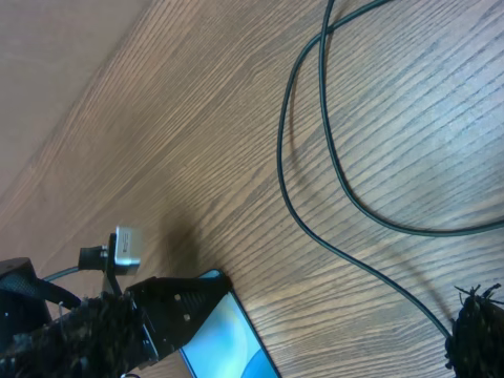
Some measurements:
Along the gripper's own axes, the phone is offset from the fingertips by 83mm left, 256mm down and 197mm forward.
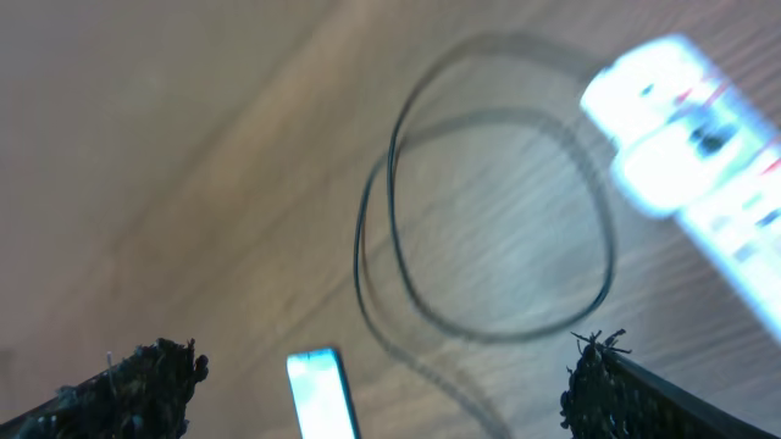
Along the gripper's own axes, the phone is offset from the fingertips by 79mm left, 258mm down and 248mm forward.
